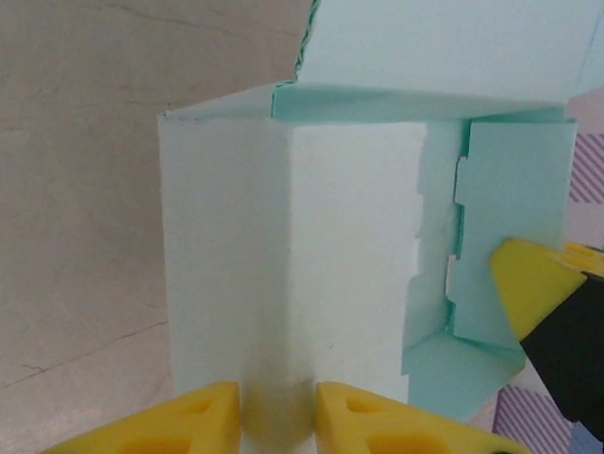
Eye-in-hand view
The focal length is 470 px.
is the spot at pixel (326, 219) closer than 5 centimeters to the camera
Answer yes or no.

No

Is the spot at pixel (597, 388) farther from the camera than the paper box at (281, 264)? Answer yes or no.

Yes

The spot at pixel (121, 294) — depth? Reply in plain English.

Seen from the camera, the spot at pixel (121, 294) lies at a depth of 17.5 centimeters.

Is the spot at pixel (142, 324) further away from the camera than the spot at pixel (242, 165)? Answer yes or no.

Yes

